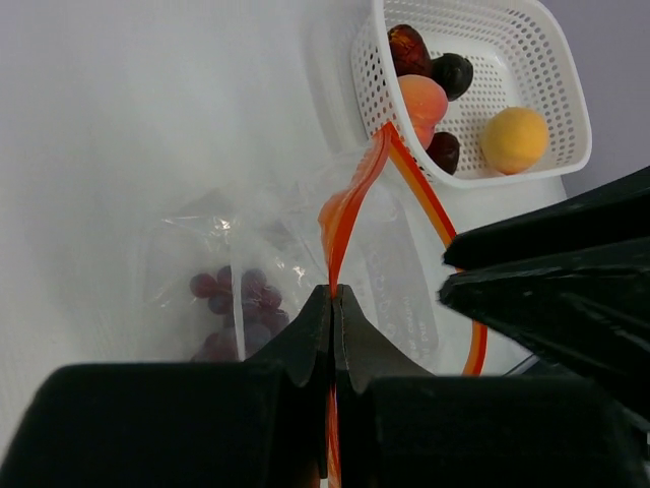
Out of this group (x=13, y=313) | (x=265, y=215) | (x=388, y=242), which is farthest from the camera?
(x=388, y=242)

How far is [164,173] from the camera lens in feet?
1.085

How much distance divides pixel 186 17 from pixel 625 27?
0.600m

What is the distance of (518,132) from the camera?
1.577ft

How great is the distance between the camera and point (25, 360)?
0.265m

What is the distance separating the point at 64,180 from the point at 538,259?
319 mm

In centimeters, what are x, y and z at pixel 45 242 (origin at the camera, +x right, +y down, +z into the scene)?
(-20.5, -0.2, 28.2)

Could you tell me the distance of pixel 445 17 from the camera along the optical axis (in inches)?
19.40

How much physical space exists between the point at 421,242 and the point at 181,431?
1.382ft

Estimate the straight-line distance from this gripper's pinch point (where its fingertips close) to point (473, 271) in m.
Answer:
0.051

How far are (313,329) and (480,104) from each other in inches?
21.84

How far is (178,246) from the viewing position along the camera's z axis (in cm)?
32.7

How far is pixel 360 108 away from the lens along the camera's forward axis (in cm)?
43.7

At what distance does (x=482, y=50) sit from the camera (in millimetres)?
578

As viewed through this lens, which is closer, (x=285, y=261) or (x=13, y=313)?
(x=13, y=313)

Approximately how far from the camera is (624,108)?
0.587 metres

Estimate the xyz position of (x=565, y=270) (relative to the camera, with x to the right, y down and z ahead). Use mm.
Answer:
(68, 8, 113)

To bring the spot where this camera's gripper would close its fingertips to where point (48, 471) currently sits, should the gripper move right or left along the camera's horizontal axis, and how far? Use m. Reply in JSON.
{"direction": "left", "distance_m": 0.022}

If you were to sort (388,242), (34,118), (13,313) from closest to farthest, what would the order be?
(13,313), (34,118), (388,242)

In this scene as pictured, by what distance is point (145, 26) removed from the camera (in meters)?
0.343

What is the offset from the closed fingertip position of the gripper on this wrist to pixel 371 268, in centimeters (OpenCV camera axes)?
(4.0, 0.5, 24.9)

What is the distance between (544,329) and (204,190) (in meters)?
0.293

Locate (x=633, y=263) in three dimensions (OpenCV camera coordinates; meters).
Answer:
(0.080, 0.005, 0.104)

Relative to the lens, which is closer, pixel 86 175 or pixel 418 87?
pixel 86 175

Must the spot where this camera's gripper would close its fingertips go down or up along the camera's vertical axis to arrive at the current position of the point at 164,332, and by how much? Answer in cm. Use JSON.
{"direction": "down", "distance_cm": 5.0}

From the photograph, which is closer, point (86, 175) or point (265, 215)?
point (86, 175)
